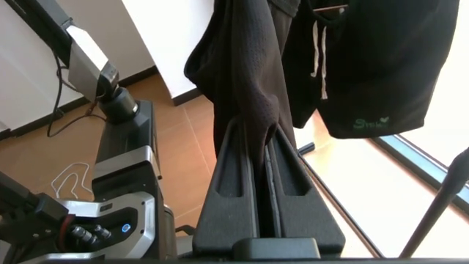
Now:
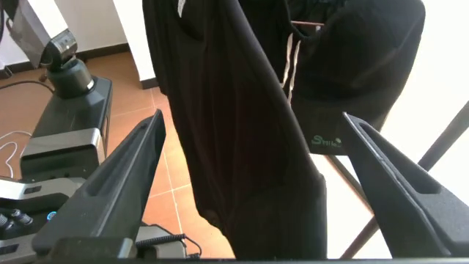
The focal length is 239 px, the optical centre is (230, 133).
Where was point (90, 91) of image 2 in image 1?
[136, 114]
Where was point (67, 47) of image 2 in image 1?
[113, 76]
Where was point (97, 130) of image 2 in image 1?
[148, 147]
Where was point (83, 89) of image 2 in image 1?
[129, 114]
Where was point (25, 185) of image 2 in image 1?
[99, 204]
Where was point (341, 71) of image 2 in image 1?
[373, 48]
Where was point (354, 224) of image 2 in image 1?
[416, 208]
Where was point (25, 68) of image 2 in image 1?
[72, 107]
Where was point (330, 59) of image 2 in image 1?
[359, 38]
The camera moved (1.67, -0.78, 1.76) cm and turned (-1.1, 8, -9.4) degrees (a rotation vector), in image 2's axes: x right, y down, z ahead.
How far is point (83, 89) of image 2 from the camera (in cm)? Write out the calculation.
Match in image 1: (129, 114)
Lens distortion: small
Without the rotation = (129, 114) rotated by (1.1, -8, 9.4) degrees = (92, 88)
Disparity in x = 92 - 83 = 9 px, too small to triangulate
Depth ~ 56.6 cm
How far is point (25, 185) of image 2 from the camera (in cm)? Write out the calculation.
Match in image 1: (99, 204)
Lens distortion: small
Without the rotation = (99, 204) rotated by (1.1, -8, 9.4) degrees = (42, 178)
Disparity in x = 42 - 25 = 17 px
Pixels from centre = 42 - 230 = -188 px
Depth = (focal length * move right - pixels from centre * move ahead) / disparity = (239 * 1.67 - (-188) * 1.76) / 17 = (399.13 - (-330.88)) / 17 = 730.01 / 17 = 42.9 cm
